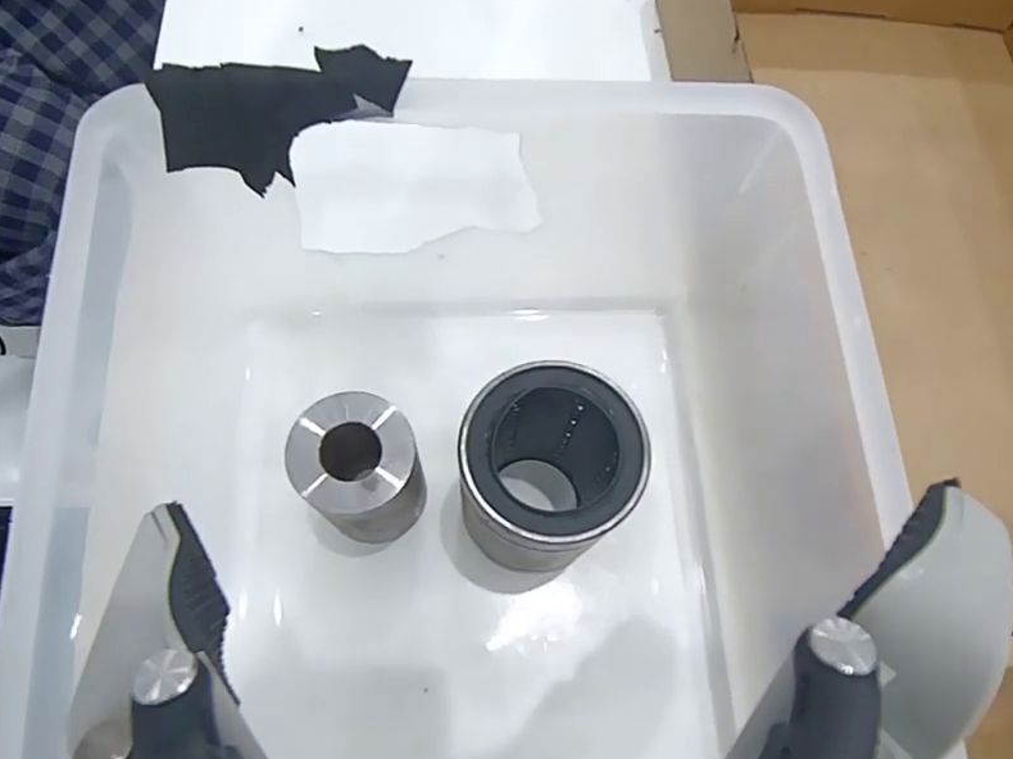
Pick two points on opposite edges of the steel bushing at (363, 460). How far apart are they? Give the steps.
Physical size ≈ 3.7 cm
Edge pixels: (319, 513), (403, 415)
Size in the image = √((403 − 319)² + (513 − 415)²) = 129 px
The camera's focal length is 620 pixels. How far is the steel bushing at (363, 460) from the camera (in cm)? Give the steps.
Distance = focal length × physical size ÷ size in the image = 620 × 3.7 ÷ 129 = 17.8 cm
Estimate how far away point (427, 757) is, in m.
0.204
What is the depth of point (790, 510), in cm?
17.6
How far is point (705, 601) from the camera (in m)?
0.225
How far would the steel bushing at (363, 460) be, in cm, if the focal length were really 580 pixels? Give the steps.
Distance = focal length × physical size ÷ size in the image = 580 × 3.7 ÷ 129 = 16.6 cm
